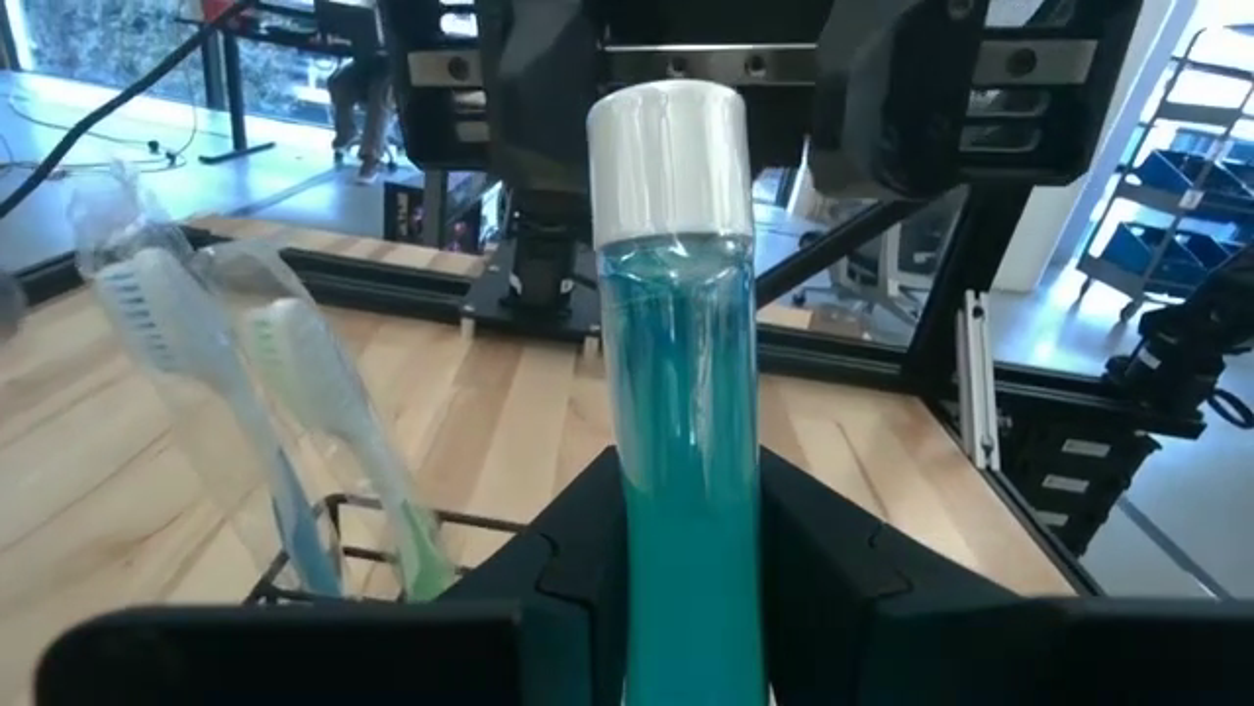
| the white cap width across | 2 centimeters |
| the toothbrush located at [167, 316] depth value | 13 centimeters |
